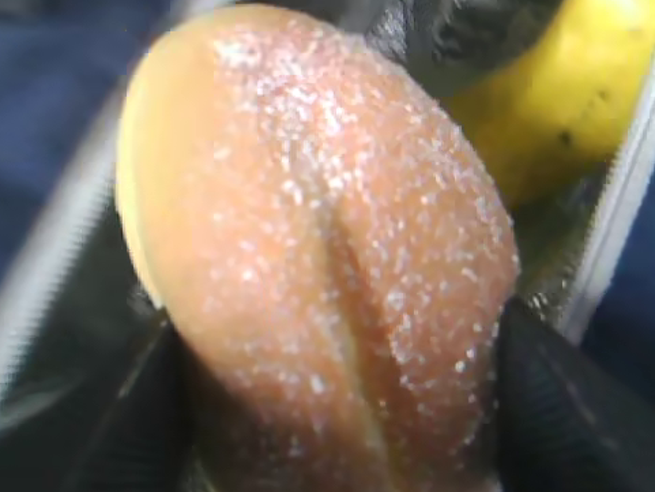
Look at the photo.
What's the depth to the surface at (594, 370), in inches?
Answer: 4
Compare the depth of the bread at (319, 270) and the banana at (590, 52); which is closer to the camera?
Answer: bread
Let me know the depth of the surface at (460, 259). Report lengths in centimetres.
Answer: 11
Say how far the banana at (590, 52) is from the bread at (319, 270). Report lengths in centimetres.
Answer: 9
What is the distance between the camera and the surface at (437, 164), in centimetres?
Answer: 11
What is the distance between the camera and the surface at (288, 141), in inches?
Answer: 4
